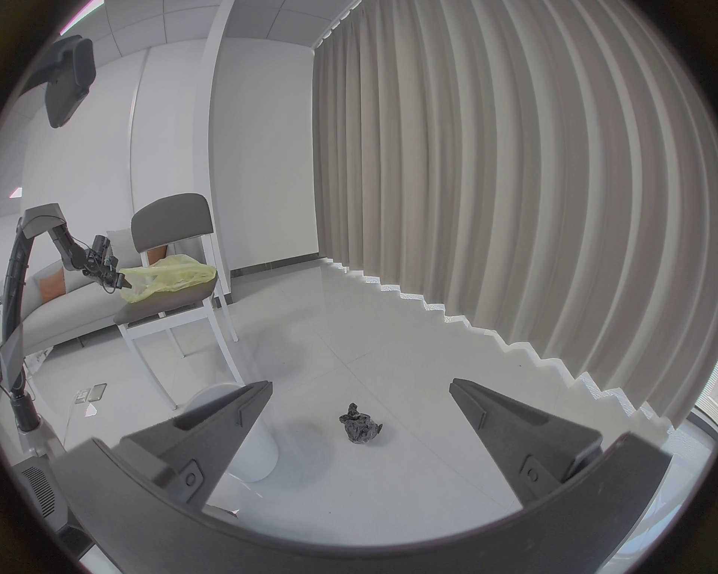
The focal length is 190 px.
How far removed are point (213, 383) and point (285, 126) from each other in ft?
8.225

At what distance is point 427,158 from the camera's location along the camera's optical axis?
1.045 metres

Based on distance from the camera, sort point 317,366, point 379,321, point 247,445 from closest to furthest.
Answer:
point 247,445 → point 317,366 → point 379,321

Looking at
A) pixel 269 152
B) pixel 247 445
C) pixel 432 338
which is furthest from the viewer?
pixel 269 152

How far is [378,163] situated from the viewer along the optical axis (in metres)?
1.373

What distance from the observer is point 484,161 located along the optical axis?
750 mm

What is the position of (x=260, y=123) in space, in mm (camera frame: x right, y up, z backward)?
(-1071, 1794, -1578)

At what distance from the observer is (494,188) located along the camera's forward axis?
2.396 ft

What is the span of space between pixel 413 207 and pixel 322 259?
1594 millimetres

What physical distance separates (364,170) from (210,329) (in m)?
1.636

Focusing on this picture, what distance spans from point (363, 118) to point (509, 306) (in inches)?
66.56

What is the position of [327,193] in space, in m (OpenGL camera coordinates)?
(-0.343, 1.045, -2.022)

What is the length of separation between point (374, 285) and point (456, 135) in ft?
4.086

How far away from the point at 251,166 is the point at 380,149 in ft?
4.708

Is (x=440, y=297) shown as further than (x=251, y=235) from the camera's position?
No

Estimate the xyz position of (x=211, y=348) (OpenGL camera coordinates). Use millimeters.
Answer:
(-820, -342, -898)

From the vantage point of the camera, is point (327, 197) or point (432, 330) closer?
point (432, 330)

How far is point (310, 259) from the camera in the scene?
8.154ft

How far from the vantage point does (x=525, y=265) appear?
0.706m

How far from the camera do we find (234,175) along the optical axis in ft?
5.393

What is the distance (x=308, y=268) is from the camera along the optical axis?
2.198 meters

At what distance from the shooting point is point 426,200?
114.5 centimetres

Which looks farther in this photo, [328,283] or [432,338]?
[328,283]
